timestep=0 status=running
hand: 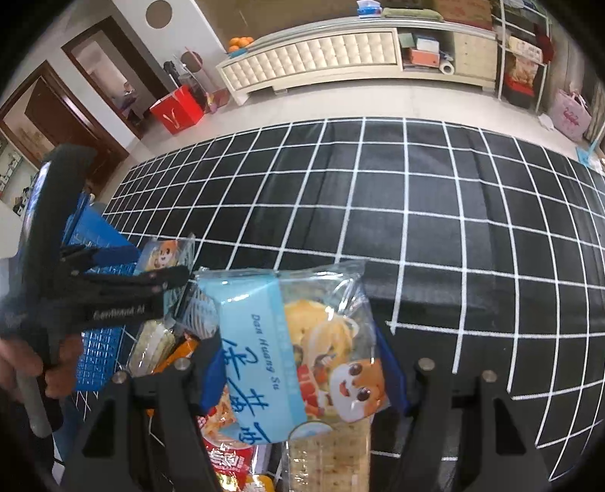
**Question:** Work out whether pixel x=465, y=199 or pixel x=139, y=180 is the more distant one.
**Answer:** pixel x=139, y=180

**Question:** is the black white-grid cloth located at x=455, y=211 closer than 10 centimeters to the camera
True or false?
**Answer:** false

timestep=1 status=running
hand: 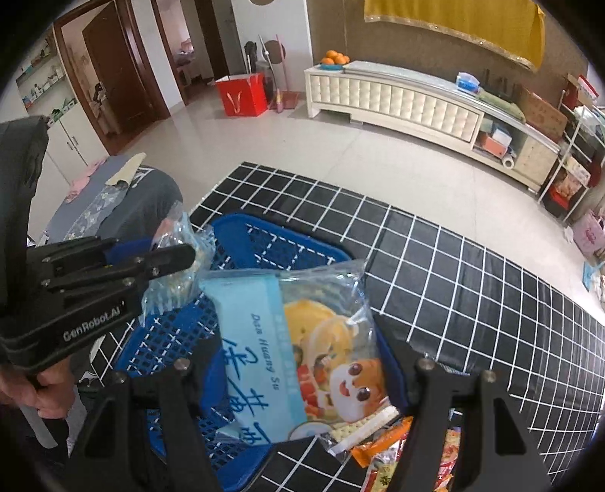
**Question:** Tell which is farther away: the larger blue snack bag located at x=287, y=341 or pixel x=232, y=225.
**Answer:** pixel x=232, y=225

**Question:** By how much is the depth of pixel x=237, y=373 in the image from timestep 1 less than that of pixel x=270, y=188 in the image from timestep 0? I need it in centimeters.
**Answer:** 16.7

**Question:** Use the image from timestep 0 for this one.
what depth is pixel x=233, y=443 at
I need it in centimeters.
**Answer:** 11.6

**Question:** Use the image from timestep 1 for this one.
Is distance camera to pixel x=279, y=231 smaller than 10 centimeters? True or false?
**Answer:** false

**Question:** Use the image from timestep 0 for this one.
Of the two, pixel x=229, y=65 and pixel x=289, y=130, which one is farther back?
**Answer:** pixel x=229, y=65

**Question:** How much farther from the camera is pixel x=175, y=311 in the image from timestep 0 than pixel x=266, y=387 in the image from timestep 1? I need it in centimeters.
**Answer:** 13.1

